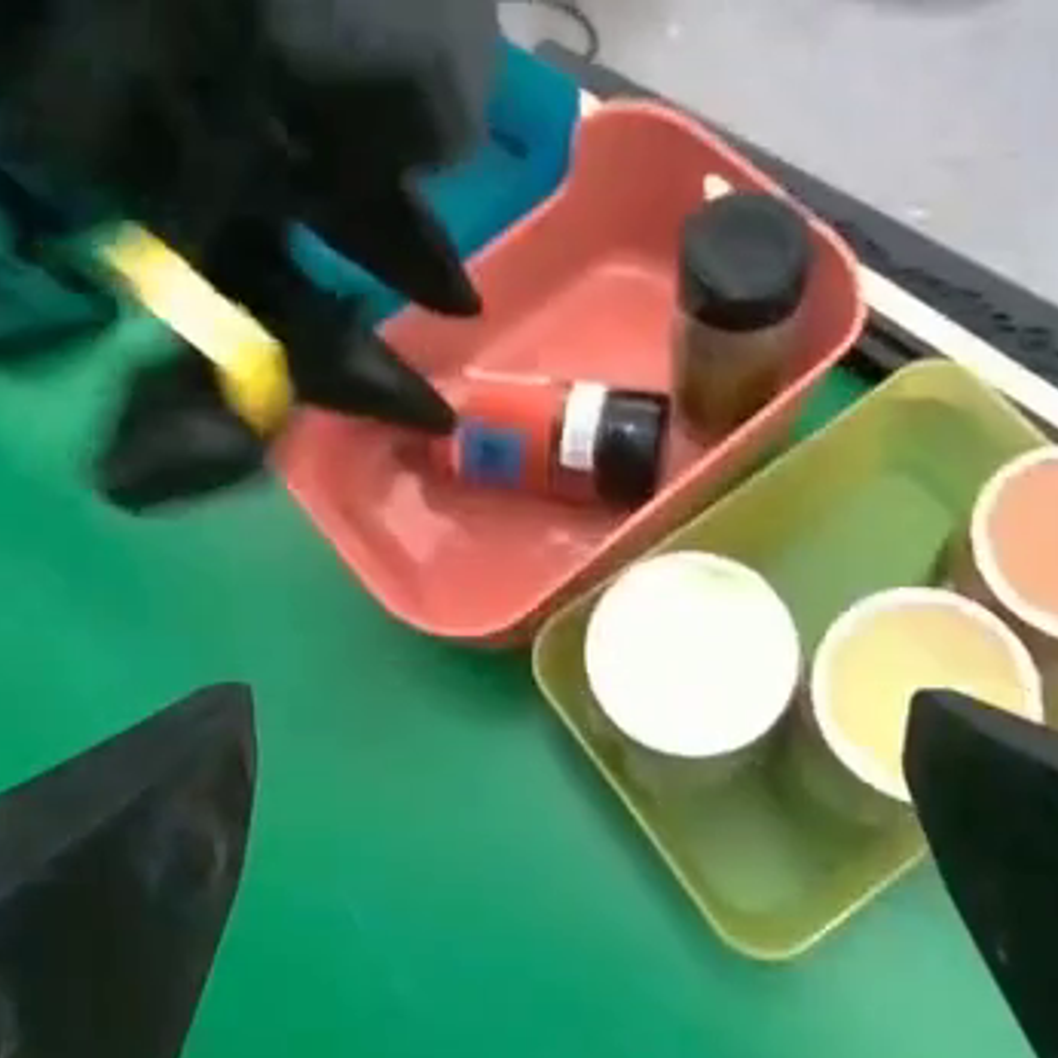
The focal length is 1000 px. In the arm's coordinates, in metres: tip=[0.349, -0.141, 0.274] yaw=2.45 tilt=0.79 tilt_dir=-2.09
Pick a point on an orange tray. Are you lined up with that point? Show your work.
Orange tray: at (423, 567)
Spot straight below the gripper: (661, 905)
Offset right in the picture ≈ -0.090 m
Offset up in the picture ≈ 0.133 m
Picture right, in the arm's axes = (cos(yaw), sin(yaw)) = (cos(2.45), sin(2.45)) = (-0.770, 0.638)
Picture up, in the arm's axes = (-sin(yaw), cos(yaw)) = (-0.638, -0.770)
Move = offset right · picture right + offset up · picture up = -0.090 · (-0.770, 0.638) + 0.133 · (-0.638, -0.770) = (-0.016, -0.160) m
Goal = tip + move = (0.349, -0.141) + (-0.016, -0.160) = (0.333, -0.301) m
Length of the move = √((-0.016)² + (-0.160)²) = 0.161 m
Lined up (within 0.02 m)? 0.161 ≥ 0.02, so no
